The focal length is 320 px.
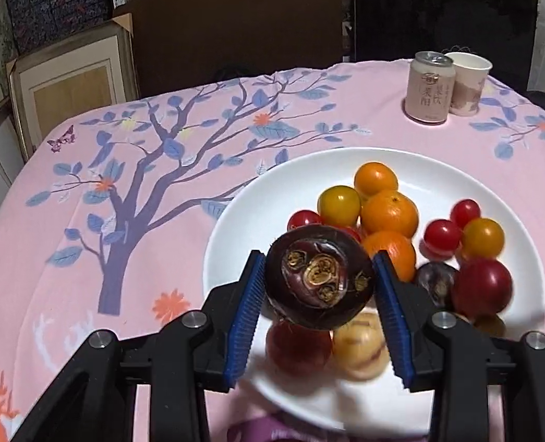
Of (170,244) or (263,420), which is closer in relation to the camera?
(263,420)

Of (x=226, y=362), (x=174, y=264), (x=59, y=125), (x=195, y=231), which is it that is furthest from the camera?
(x=59, y=125)

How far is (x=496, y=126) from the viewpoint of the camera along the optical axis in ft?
1.185

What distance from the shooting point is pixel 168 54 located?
41.72 inches

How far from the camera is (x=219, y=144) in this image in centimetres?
39.4

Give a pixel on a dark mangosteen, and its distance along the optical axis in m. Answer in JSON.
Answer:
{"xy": [319, 283], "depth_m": 0.105}

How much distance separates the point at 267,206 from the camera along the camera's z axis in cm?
27.5

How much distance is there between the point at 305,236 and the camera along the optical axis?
115 mm

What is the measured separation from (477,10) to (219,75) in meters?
1.147

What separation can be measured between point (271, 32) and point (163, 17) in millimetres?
428

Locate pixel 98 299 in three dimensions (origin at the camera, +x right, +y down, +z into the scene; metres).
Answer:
(-0.154, 0.072, 0.247)

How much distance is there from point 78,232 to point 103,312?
0.111m

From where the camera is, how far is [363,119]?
0.402m

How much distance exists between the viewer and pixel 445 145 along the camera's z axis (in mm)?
353

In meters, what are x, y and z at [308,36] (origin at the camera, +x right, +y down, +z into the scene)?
(0.122, -0.706, 1.083)

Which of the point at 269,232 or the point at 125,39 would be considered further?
the point at 125,39

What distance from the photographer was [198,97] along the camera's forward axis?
1.576 ft

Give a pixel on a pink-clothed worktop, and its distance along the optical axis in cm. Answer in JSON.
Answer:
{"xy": [61, 254], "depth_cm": 28.1}

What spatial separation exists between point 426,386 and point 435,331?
0.015 m
